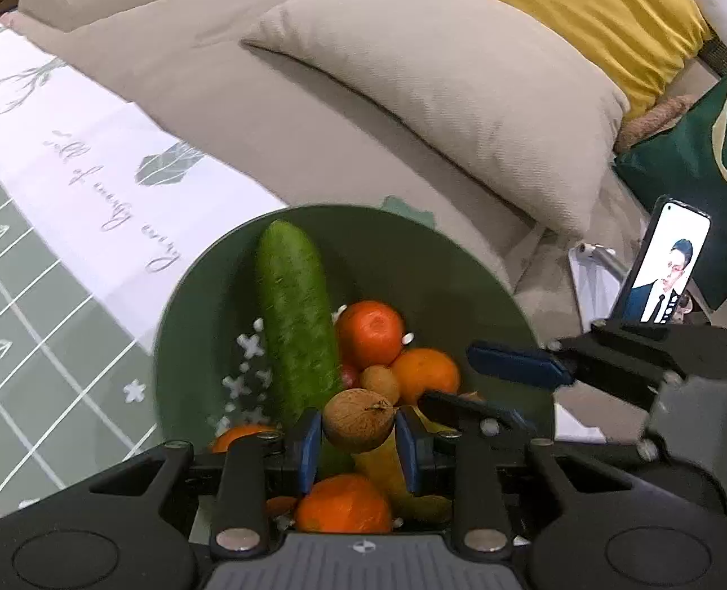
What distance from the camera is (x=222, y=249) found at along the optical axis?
19.2 cm

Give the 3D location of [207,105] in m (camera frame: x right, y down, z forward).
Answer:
(-0.152, -0.187, 0.362)

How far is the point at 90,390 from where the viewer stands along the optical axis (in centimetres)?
20.3

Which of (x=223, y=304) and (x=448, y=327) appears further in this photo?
(x=448, y=327)

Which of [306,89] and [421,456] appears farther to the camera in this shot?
[306,89]

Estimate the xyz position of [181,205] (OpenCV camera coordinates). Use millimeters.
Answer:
(-136, -68, 291)

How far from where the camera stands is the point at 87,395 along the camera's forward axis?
0.201 meters

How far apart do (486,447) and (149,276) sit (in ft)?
0.789

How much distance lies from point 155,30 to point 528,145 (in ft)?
1.587

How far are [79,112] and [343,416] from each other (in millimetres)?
397

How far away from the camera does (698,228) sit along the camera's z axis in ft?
0.857

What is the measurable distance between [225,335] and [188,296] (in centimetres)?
5.1

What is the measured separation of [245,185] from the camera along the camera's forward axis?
0.316 metres

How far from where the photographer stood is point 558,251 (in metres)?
0.402

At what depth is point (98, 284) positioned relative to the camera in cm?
23.9

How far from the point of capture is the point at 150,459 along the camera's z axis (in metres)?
0.082

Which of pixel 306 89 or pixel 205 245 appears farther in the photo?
pixel 306 89

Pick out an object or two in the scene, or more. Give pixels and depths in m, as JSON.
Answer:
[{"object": "beige sofa", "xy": [248, 83], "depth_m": 0.395}, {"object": "green bowl", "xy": [451, 280], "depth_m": 0.243}, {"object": "small brown round fruit", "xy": [359, 419], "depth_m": 0.140}, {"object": "phone", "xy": [665, 263], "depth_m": 0.275}, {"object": "white runner", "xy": [96, 167], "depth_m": 0.290}]
